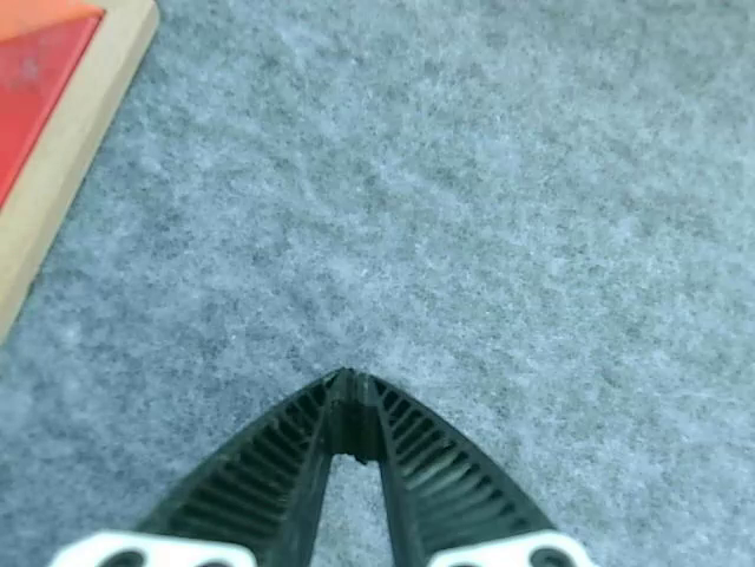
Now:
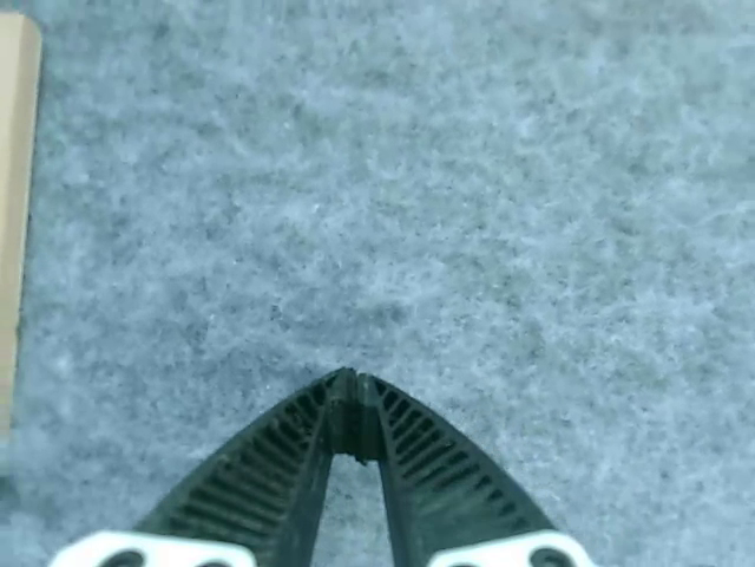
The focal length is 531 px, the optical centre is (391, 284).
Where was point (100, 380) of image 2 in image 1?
[101, 363]
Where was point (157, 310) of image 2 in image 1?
[183, 314]
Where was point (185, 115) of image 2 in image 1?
[269, 144]
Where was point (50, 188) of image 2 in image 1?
[114, 161]
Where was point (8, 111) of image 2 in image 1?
[107, 78]
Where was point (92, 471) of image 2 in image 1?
[59, 452]
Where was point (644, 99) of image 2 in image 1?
[652, 276]
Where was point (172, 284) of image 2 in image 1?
[205, 291]
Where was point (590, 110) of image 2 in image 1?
[609, 269]
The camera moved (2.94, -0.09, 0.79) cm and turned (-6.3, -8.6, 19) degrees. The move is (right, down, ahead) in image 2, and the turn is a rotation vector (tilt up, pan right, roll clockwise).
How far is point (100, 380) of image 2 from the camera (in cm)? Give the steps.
Match in image 1: (101, 363)
Lens distortion: small
Without the rotation = (101, 363) rotated by (6.3, 8.6, -19) degrees = (228, 372)
Shift in x = 228 − 100 = 128 px
Pixels from centre = 228 − 391 = -163 px
Depth = (focal length × move right − pixels from centre × move ahead) ÷ shift = (531 × 2.94 − (-163) × 0.79) ÷ 128 = (1561.14 − (-128.77)) ÷ 128 = 1689.91 ÷ 128 = 13.2 cm
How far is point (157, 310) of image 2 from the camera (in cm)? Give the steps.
Match in image 1: (183, 314)
Lens distortion: small
Without the rotation = (183, 314) rotated by (6.3, 8.6, -19) degrees = (281, 307)
Shift in x = 281 − 157 = 124 px
Pixels from centre = 281 − 391 = -110 px
Depth = (focal length × move right − pixels from centre × move ahead) ÷ shift = (531 × 2.94 − (-110) × 0.79) ÷ 124 = (1561.14 − (-86.9)) ÷ 124 = 1648.04 ÷ 124 = 13.3 cm
